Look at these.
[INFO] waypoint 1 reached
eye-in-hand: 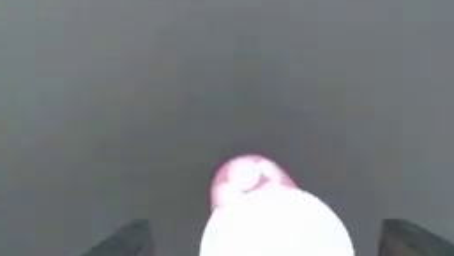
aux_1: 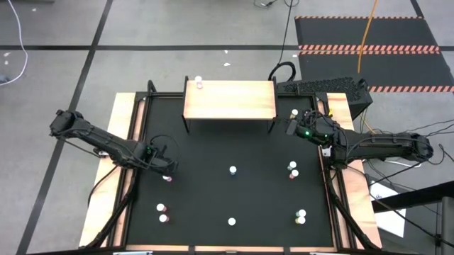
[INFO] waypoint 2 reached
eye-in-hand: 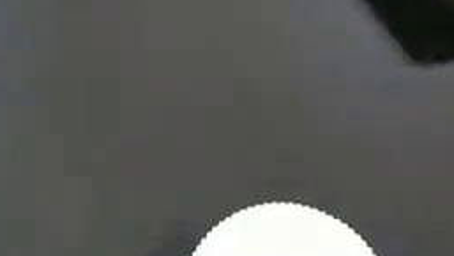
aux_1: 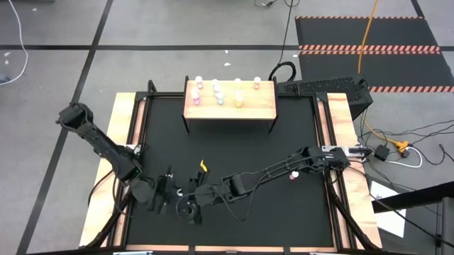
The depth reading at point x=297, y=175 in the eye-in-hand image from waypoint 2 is 0.262 m.
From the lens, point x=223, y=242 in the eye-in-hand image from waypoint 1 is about 0.094 m away.
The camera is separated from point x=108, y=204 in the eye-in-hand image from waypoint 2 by 0.247 m.
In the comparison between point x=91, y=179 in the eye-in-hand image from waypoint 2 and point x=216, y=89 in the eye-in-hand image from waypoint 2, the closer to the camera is point x=91, y=179 in the eye-in-hand image from waypoint 2.
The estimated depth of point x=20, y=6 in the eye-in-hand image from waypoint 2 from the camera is 0.344 m.
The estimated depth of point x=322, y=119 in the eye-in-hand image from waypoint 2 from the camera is 0.289 m.
